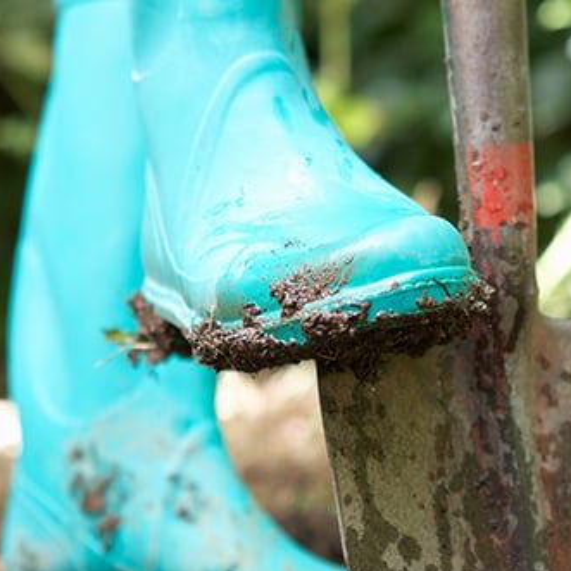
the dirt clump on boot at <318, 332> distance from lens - 0.909 metres
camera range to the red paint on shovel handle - 1.025 metres
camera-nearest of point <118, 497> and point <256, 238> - Point <256, 238>
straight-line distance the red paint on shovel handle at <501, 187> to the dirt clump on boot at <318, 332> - 0.169 metres
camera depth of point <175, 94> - 1.066 metres
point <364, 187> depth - 0.974 metres
